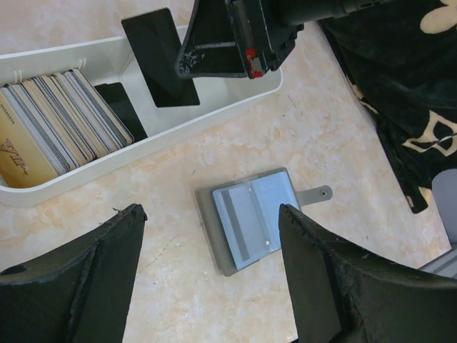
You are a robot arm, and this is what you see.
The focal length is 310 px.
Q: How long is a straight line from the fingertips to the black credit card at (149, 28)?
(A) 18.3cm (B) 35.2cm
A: A
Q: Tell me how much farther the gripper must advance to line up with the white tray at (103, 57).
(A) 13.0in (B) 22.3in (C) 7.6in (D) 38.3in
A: C
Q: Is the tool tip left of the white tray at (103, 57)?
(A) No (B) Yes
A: A
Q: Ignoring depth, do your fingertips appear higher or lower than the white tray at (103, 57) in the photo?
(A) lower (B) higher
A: A
